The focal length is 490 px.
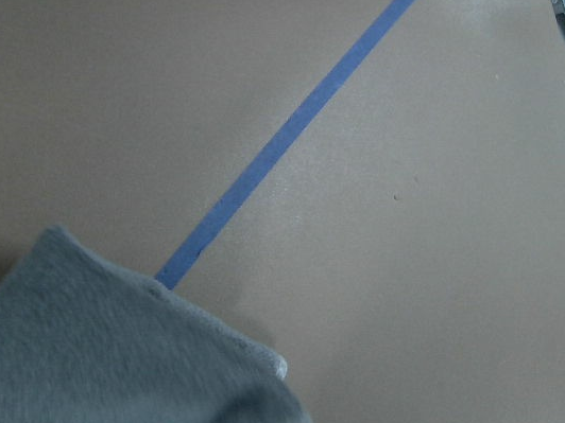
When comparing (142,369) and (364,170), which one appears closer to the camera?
(142,369)

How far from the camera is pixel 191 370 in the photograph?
21.0cm

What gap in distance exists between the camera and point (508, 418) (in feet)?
1.069

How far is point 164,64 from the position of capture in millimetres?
227

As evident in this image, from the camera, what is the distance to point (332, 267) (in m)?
0.266

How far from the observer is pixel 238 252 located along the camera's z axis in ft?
0.785

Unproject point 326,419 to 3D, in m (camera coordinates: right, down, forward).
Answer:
(0.023, 0.108, 0.257)

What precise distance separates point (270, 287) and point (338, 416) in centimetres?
8.0

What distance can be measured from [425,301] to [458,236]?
1.95 inches

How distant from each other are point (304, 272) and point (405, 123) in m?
0.114

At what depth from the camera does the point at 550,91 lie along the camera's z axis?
0.377 m

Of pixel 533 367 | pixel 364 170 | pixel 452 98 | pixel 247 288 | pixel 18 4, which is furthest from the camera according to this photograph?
pixel 533 367

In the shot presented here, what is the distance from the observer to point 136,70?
8.67 inches

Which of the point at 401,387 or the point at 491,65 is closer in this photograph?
the point at 401,387

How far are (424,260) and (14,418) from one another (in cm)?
22.5

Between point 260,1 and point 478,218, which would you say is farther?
point 478,218

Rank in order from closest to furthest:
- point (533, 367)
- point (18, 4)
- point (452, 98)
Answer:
1. point (18, 4)
2. point (452, 98)
3. point (533, 367)

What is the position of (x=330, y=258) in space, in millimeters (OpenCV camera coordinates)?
(26, 25, 266)

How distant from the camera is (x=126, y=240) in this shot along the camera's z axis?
0.700ft

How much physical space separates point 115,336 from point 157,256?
40mm

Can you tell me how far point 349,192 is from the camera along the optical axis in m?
0.275

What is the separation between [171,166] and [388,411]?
180 millimetres

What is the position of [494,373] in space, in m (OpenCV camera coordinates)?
(0.138, 0.106, 0.322)
